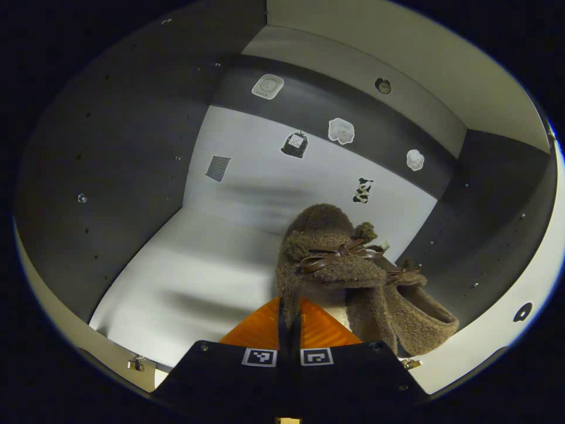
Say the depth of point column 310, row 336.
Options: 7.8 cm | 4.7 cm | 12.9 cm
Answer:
7.8 cm
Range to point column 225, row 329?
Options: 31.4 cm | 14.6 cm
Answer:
14.6 cm
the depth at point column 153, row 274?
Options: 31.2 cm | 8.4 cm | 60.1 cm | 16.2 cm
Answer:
16.2 cm
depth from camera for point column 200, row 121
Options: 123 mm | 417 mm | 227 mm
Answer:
227 mm
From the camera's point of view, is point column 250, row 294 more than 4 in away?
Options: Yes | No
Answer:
Yes
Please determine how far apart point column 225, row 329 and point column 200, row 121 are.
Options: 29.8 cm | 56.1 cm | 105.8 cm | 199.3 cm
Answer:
29.8 cm
